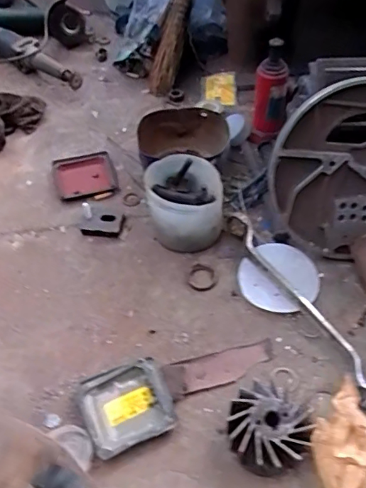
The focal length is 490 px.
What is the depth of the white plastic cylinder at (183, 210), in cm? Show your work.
Edge pixels: (183, 153), (183, 252)
Real size: about 16.8 cm
Apparent size = 252 - 153 = 99 px
Depth = focal length * real size / apparent size = 490 * 16.8 / 99 = 83.2 cm
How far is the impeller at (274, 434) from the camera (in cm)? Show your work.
Edge pixels: (270, 380), (270, 476)
Real size: about 12.6 cm
Apparent size = 476 - 380 = 96 px
Depth = focal length * real size / apparent size = 490 * 12.6 / 96 = 64.3 cm
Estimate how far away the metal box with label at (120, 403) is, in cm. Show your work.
Edge pixels: (84, 423), (169, 390)
Real size: about 12.8 cm
Apparent size = sqrt((169 - 84)^2 + (423 - 390)^2) = 91 px
Depth = focal length * real size / apparent size = 490 * 12.8 / 91 = 68.9 cm
